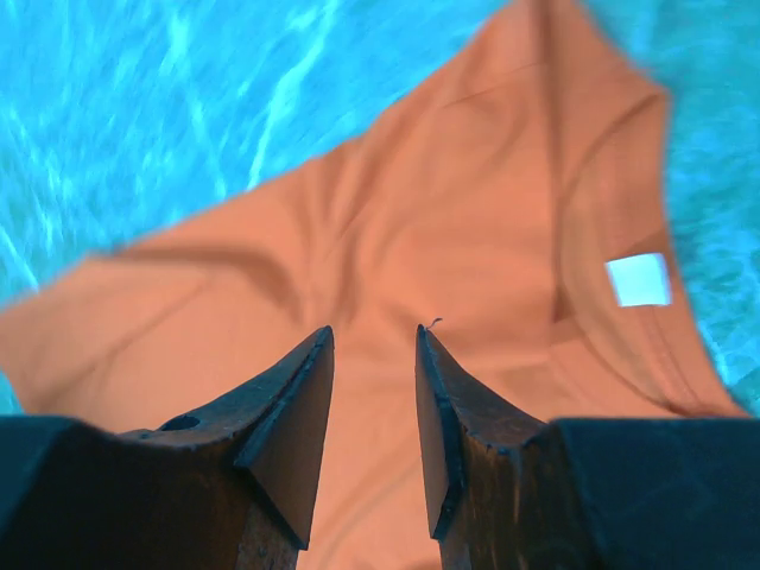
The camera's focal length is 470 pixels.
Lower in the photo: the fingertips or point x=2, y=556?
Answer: Point x=2, y=556.
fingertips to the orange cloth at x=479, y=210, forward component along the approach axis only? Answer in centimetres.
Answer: 11.3 cm.
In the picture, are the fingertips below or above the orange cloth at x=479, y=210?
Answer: Below.
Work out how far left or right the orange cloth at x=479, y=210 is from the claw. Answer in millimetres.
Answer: 53 mm to the right.
